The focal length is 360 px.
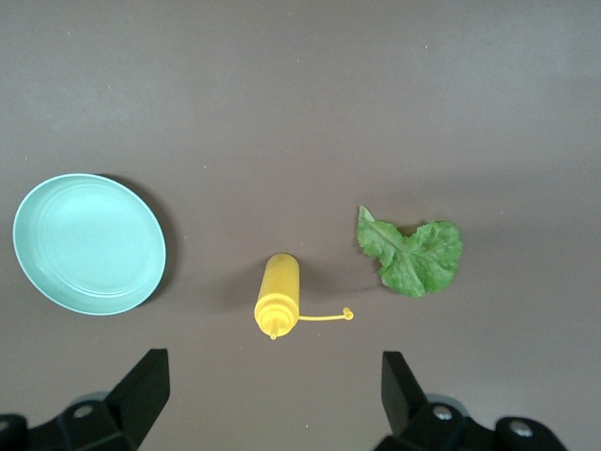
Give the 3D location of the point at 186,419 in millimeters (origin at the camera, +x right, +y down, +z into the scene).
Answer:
(-189, 312, 585)

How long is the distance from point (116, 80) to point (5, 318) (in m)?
0.389

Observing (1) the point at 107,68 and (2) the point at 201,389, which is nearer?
(1) the point at 107,68

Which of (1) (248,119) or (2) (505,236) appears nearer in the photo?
(1) (248,119)

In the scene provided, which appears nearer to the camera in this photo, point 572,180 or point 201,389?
point 572,180

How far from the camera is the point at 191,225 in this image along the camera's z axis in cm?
49.9

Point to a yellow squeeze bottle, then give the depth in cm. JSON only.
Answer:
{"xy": [277, 296], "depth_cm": 38.3}

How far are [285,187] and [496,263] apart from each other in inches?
12.75

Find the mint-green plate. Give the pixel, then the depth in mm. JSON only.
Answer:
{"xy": [89, 243], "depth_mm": 497}

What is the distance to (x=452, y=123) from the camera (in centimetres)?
46.9

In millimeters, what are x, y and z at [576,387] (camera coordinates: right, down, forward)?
(443, 260, 584)

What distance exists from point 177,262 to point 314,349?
0.242m

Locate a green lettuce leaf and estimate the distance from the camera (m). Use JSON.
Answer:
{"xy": [414, 255], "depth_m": 0.503}

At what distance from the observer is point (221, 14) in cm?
43.1

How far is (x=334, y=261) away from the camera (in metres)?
0.518

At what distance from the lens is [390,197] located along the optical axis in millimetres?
495

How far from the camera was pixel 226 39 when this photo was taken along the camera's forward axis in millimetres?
438

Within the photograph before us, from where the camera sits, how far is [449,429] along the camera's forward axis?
97 mm

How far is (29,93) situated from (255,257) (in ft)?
1.157

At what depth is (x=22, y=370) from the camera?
21.88 inches
